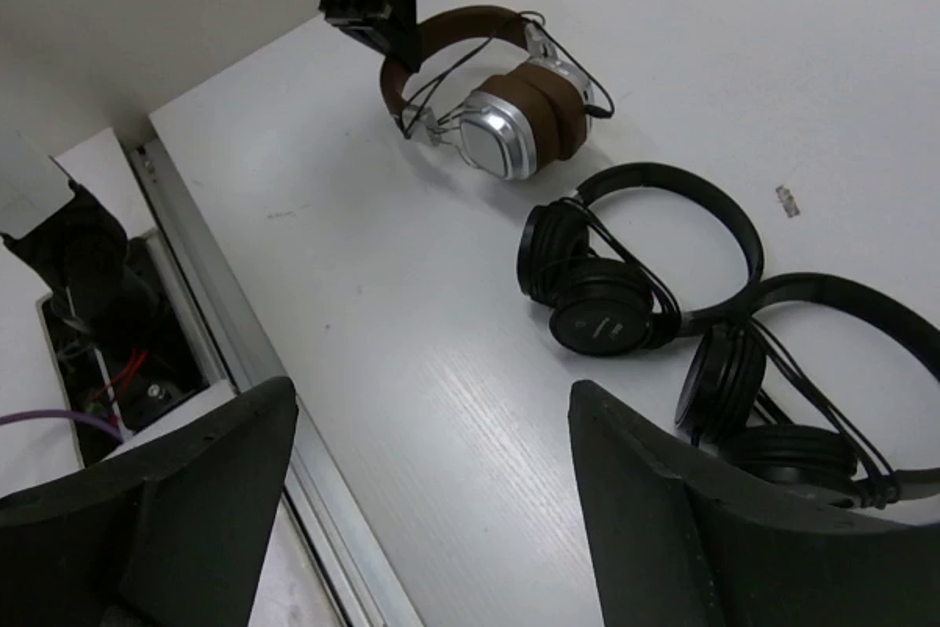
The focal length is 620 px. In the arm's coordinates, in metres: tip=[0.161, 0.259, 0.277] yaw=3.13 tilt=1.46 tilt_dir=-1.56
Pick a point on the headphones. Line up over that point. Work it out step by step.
Headphones: pixel (601, 297)
Where the gripper would land: (543, 582)
Error right in the picture: about 0.054 m
Error up in the picture: about 0.151 m
Picture right, in the arm's axes = (cos(yaw), sin(yaw)) = (cos(3.13), sin(3.13)) = (-1.000, 0.012)
Picture up, in the arm's axes = (-sin(yaw), cos(yaw)) = (-0.012, -1.000)
Move = error right * picture right + error up * picture up = 0.054 * (-1.000, 0.012) + 0.151 * (-0.012, -1.000) = (-0.056, -0.150) m
Goal = tip + move = (0.161, 0.259) + (-0.056, -0.150) = (0.105, 0.109) m
Distance to move = sqrt((-0.056)^2 + (-0.150)^2) = 0.160 m
Lined up already (within 0.02 m)? 0.160 >= 0.02, so no
